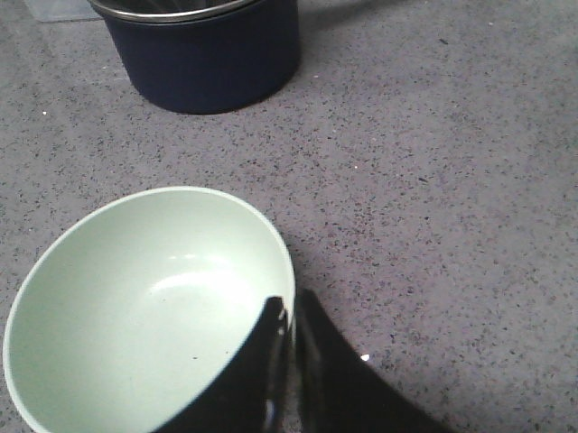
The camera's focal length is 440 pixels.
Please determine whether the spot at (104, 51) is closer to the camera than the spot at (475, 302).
No
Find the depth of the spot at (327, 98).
37.7 cm from the camera.
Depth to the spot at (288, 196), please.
Maybe 31.3 cm.
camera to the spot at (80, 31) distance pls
48.2 cm.
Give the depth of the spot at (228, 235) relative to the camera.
Depth: 25.5 cm.
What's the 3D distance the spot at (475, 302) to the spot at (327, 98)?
I'd say 20.4 cm.
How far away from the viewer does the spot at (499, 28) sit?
Roughly 41.9 cm.
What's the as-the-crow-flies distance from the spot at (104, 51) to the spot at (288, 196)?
They're about 27.5 cm apart.
